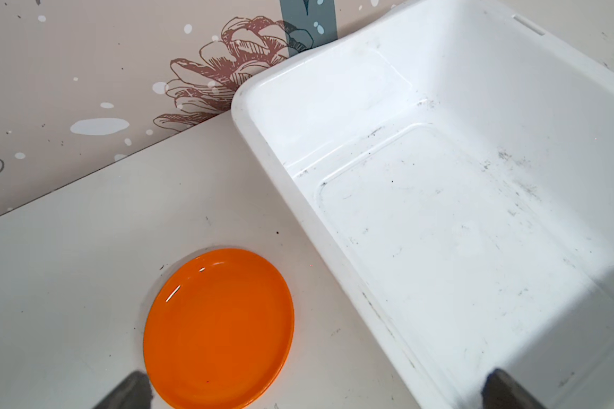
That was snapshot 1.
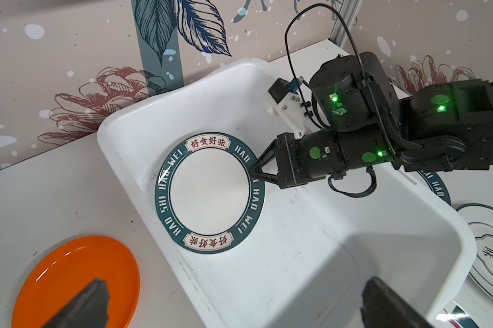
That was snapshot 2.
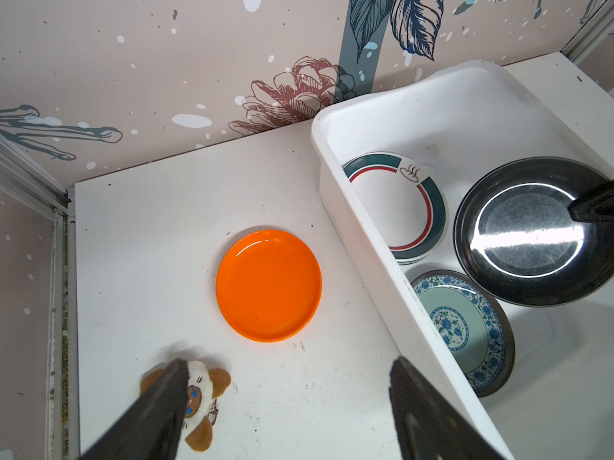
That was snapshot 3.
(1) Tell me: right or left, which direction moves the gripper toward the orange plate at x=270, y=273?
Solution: Left.
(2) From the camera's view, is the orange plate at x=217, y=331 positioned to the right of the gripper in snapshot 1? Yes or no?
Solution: No.
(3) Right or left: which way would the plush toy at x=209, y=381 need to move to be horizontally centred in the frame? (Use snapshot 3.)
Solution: Right.
